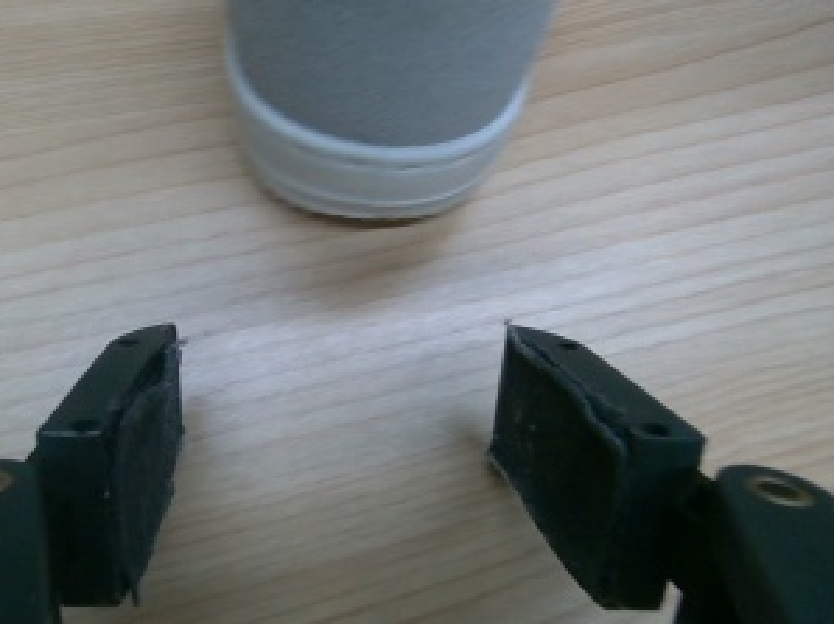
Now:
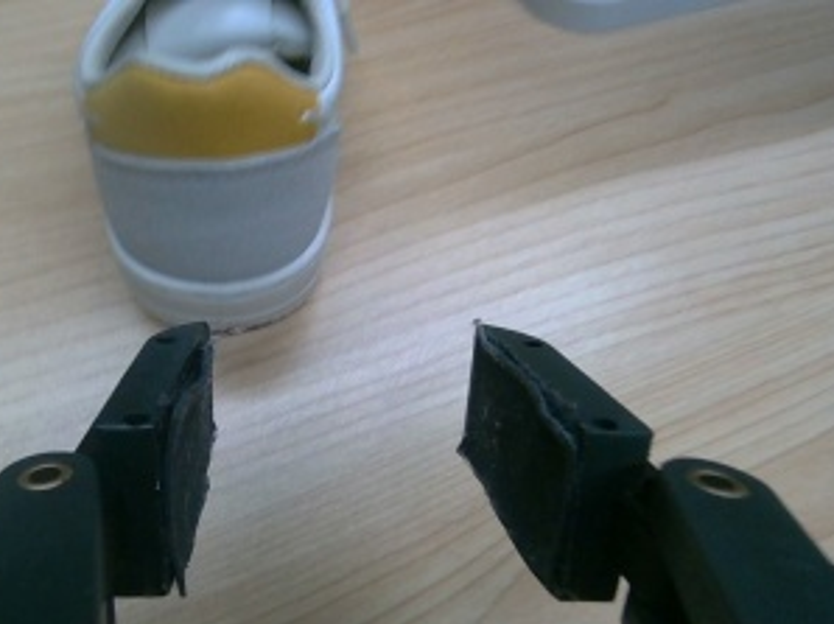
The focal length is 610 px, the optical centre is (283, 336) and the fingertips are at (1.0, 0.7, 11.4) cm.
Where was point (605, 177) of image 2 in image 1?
out of view
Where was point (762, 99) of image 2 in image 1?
out of view
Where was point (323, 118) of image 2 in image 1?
out of view
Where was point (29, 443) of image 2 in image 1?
[102, 337]
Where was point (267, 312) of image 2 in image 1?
[426, 200]
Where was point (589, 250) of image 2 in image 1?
out of view
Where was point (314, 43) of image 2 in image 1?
out of view
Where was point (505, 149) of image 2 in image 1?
[728, 37]
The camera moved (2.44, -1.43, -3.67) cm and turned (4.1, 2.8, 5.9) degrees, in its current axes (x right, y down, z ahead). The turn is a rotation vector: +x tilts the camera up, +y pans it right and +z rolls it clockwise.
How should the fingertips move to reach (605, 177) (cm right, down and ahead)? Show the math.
Match in image 1: out of view, so can't triangulate
Estimated depth ≈ 19.8 cm
Right of the camera ≈ 10.6 cm
Down from the camera ≈ -5.2 cm
Offset = (right, down, depth) − fingertips = (10.6, -5.2, 19.8) − (1.0, 0.7, 11.4) = (9.6, -5.9, 8.4) cm
Between the fingers? no
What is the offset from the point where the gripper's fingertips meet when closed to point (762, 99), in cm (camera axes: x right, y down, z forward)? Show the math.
Match in image 1: out of view, so can't triangulate
Estimated depth ≈ 21.7 cm
Right of the camera ≈ 17.3 cm
Down from the camera ≈ -8.5 cm
Offset = (right, down, depth) − fingertips = (17.3, -8.5, 21.7) − (1.0, 0.7, 11.4) = (16.3, -9.2, 10.3) cm
Between the fingers? no
